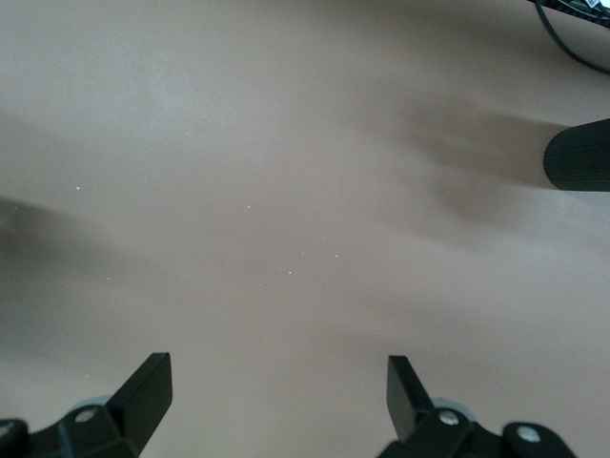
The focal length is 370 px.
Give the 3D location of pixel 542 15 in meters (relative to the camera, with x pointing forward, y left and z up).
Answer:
(0.531, -0.342, 0.312)

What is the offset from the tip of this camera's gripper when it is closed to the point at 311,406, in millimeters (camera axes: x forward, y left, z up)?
(442, -17, -231)

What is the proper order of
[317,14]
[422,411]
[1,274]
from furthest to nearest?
[1,274] → [317,14] → [422,411]

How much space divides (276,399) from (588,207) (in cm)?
58.0

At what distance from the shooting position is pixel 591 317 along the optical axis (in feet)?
1.93

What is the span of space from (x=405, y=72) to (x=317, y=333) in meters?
0.42

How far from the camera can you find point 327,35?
1.764 feet

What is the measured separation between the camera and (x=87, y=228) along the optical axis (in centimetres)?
57.2

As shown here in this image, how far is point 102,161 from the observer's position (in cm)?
56.0

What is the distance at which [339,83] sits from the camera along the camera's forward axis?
1.789 feet

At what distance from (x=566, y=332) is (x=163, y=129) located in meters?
0.71

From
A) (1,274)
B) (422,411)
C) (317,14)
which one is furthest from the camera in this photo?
(1,274)

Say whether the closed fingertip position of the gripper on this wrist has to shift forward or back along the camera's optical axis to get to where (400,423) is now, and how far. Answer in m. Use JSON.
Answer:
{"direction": "back", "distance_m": 0.037}

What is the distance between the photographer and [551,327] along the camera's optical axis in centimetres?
58.9

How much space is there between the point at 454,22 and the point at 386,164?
0.23 meters

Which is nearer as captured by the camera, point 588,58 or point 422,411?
point 422,411

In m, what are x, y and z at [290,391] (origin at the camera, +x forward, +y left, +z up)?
(0.603, 0.028, -0.264)

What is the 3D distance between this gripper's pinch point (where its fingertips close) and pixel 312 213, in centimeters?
41.4

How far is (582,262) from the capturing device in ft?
1.89

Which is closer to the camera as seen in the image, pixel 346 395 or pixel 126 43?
pixel 126 43

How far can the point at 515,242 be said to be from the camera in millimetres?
573

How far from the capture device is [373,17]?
0.53 meters

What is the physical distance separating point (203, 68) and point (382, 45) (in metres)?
0.27

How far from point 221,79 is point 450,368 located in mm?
578

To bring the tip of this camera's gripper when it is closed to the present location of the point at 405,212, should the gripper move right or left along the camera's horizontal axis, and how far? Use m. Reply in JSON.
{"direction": "right", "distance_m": 0.162}

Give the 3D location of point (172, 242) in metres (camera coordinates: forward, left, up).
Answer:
(0.575, 0.211, -0.019)

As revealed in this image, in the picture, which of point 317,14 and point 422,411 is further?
point 317,14
